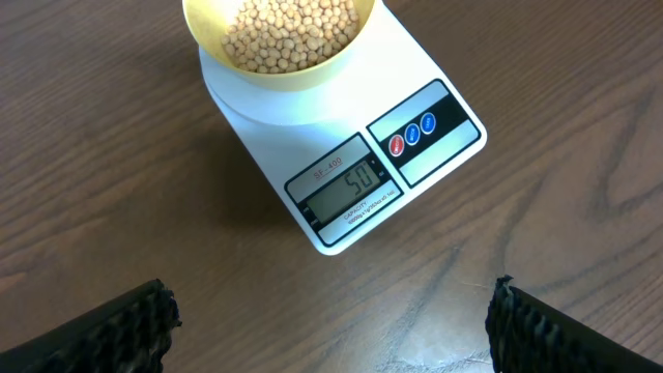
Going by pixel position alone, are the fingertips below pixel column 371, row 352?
No.

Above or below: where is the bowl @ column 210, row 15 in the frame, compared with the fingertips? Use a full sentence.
In the frame, the bowl @ column 210, row 15 is above the fingertips.

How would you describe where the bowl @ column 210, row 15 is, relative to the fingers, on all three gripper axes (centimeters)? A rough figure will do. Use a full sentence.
The arm brings its fingertips to the bowl by translating the gripper 8 cm left, 8 cm up and 17 cm forward.

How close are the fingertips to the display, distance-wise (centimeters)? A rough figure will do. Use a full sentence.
The separation between the fingertips and the display measures 15 cm.

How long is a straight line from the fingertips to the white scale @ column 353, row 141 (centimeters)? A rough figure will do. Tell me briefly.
Distance from the fingertips to the white scale: 16 cm.

